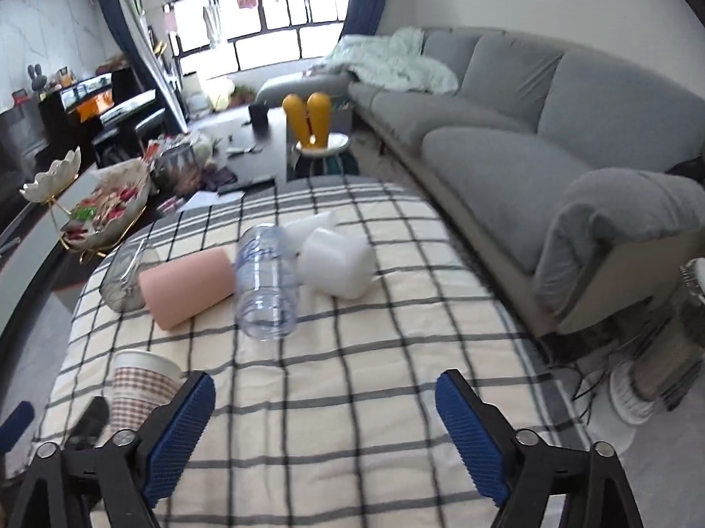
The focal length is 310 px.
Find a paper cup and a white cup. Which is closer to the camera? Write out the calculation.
Paper cup: pixel (146, 380), depth ~ 22.8 cm
White cup: pixel (335, 263), depth ~ 30.6 cm
Comparison: 22.8 < 30.6
Closer: paper cup
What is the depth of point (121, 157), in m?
1.948
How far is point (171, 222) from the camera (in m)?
0.516
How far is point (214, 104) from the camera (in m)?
3.762
